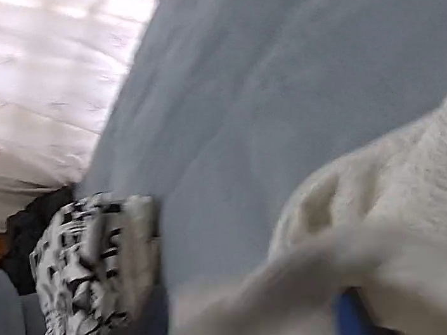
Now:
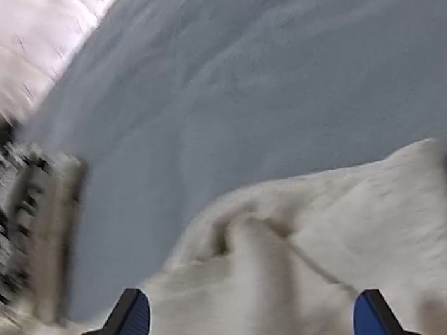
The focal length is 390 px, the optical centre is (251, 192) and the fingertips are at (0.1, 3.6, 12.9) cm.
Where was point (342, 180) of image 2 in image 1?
[409, 135]
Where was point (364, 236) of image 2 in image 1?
out of view
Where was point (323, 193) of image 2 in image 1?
[396, 151]
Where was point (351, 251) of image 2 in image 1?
[439, 188]
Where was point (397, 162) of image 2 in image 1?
out of view
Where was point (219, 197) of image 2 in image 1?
[300, 184]
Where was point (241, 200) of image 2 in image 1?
[322, 178]
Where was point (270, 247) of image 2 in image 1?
[362, 212]
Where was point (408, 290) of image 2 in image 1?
out of view
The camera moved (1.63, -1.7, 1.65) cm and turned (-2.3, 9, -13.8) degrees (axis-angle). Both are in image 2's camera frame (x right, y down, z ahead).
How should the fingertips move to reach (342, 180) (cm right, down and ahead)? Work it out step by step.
Same point in image 1: (409, 135)
Lens distortion: too large to triangulate
Estimated depth: about 18.9 cm
Right of the camera = (x - centre x) * depth / focal length = (342 - 251) * 18.9 / 390 = 4.4 cm
Down from the camera = (y - centre y) * depth / focal length = (180 - 192) * 18.9 / 390 = -0.6 cm
Offset = (right, down, depth) - fingertips = (4.4, -0.6, 18.9) - (0.1, 3.6, 12.9) = (4.3, -4.2, 6.0) cm
Would the fingertips close on that exact spot? no
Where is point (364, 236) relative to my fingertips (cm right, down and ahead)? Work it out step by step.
Same point in image 1: out of view, so can't triangulate
Estimated depth: about 17.2 cm
Right of the camera = (x - centre x) * depth / focal length = (364 - 251) * 17.2 / 390 = 5.0 cm
Down from the camera = (y - centre y) * depth / focal length = (236 - 192) * 17.2 / 390 = 1.9 cm
Offset = (right, down, depth) - fingertips = (5.0, 1.9, 17.2) - (0.1, 3.6, 12.9) = (4.9, -1.7, 4.3) cm
Would the fingertips close on that exact spot? no
